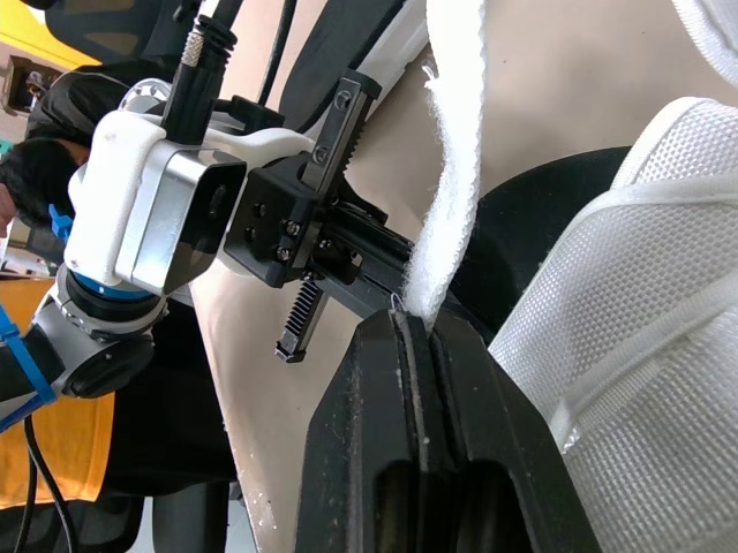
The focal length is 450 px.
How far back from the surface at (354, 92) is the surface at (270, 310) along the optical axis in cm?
15.1 cm
